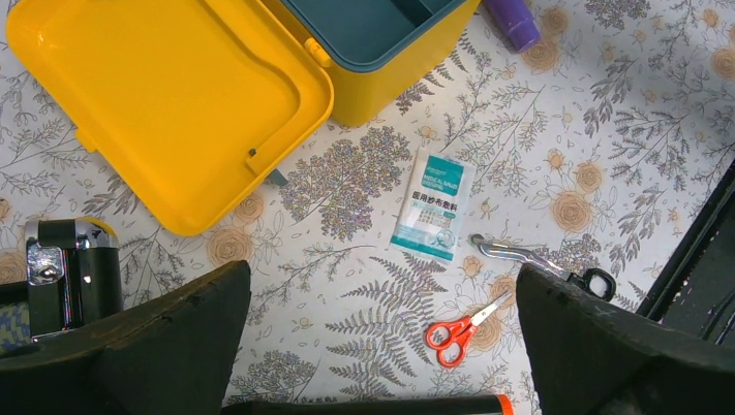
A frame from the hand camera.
What is the depth value of point (729, 139)? -> 46 centimetres
How far is point (13, 131) from where the picture was taken? -> 40 centimetres
Point (97, 189): less than 30 centimetres from camera? Write 1 for yes and 0 for no. -> 0
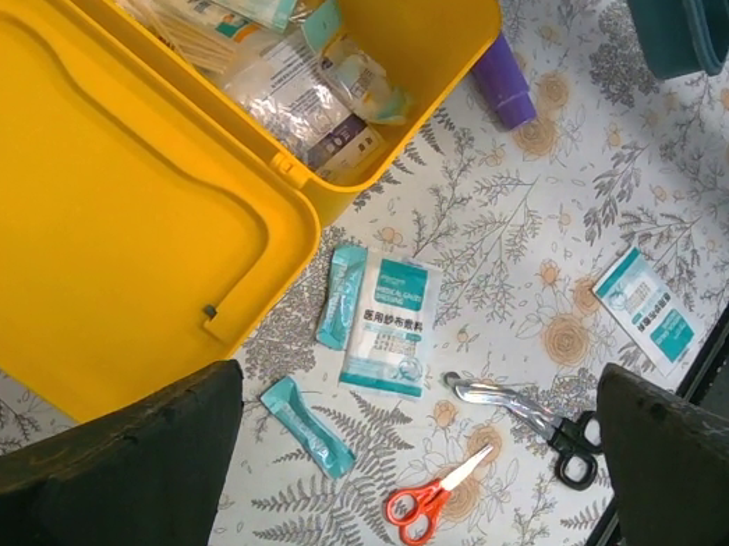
What is the depth value of point (517, 392)? -> 44 centimetres
How far is point (170, 407) from where the picture was taken? -> 11 centimetres
Point (367, 116): less than 20 centimetres from camera? Write 1 for yes and 0 for no. -> 0
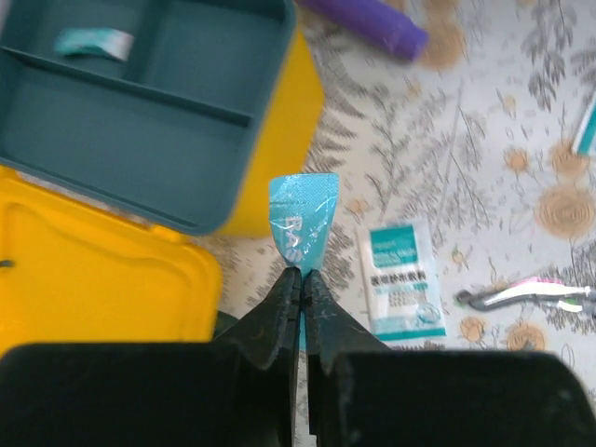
What is the depth value of point (28, 375)? -> 3 centimetres
How far is point (56, 43) from where the picture was taken? -> 30 centimetres
Point (279, 174): less than 20 centimetres from camera? Write 1 for yes and 0 for no. -> 0
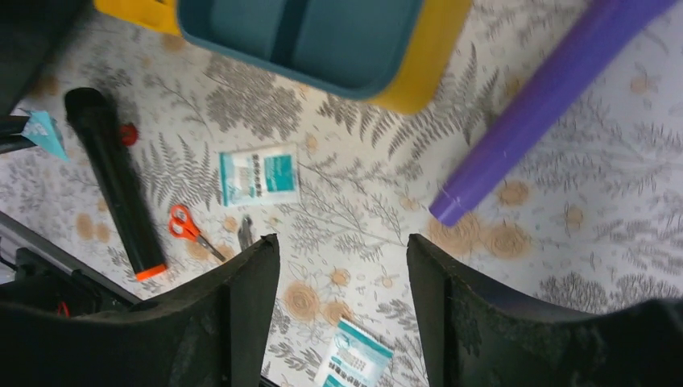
What is the depth value of point (345, 361)? -> 35 centimetres
How far is point (402, 18) from where the picture was taken? -> 19 centimetres
Point (295, 317): less than 60 centimetres from camera? Write 1 for yes and 0 for no. -> 1
